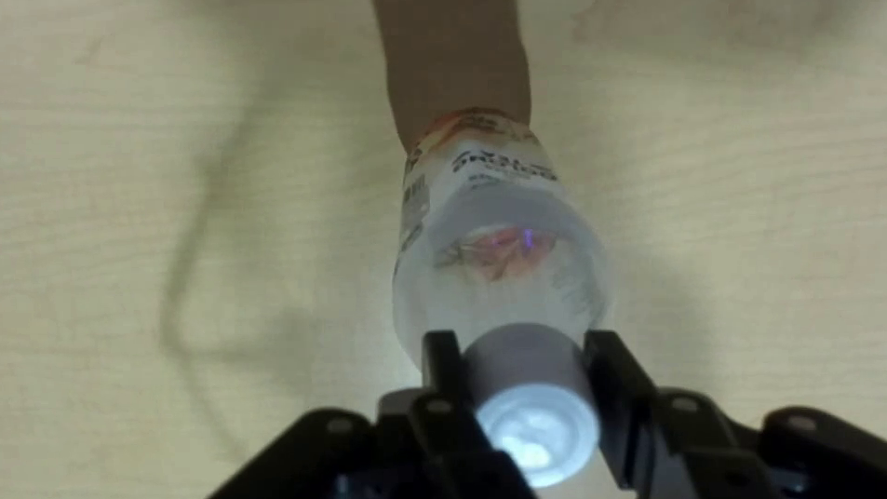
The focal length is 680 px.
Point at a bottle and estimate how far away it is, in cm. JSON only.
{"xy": [499, 265], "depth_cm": 18.0}
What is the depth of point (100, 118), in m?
0.349
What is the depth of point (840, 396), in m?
0.422
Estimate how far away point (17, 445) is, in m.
0.445
